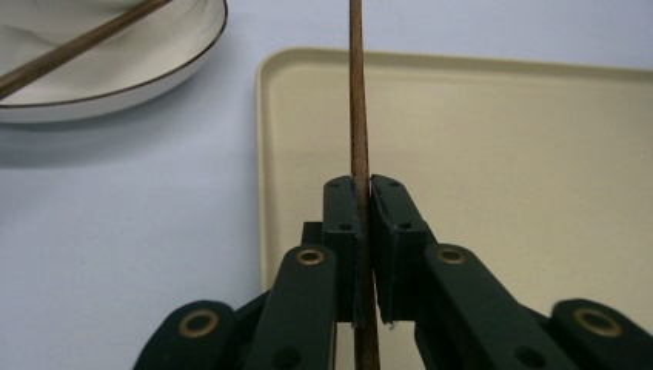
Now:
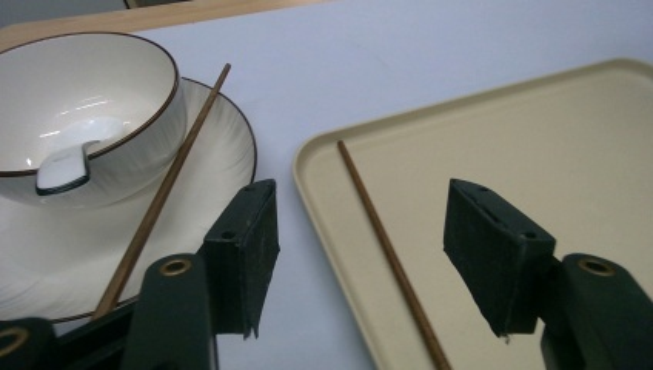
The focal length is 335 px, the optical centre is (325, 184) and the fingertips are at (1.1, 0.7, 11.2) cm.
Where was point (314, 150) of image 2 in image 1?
[292, 63]
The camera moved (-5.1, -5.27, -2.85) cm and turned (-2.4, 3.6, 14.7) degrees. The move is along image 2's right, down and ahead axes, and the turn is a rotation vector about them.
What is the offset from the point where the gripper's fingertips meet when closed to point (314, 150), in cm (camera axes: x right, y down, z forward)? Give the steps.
Match in image 1: (292, 63)
Lens distortion: small
With the camera's turn undone = (292, 63) rotated by (2.4, -3.6, -14.7) degrees = (238, 61)
Disparity in y = 61 - 150 = -89 px
Pixels from centre = 61 - 184 = -123 px
Depth = (focal length × move down - pixels from centre × move ahead) / disparity = (335 × (-5.27) - (-123) × (-2.85)) / (-89) = (-1765.45 - 350.55) / (-89) = -2116 / (-89) = 23.8 cm
Right of the camera = (x - centre x) × depth / focal length = (314 - 325) × 23.8 / 335 = -0.8 cm
Down from the camera = (y - centre y) × depth / focal length = (150 - 184) × 23.8 / 335 = -2.4 cm
Offset = (right, down, depth) - fingertips = (-0.8, -2.4, 23.8) - (1.1, 0.7, 11.2) = (-1.9, -3.1, 12.6) cm
Would the fingertips close on that exact spot? no
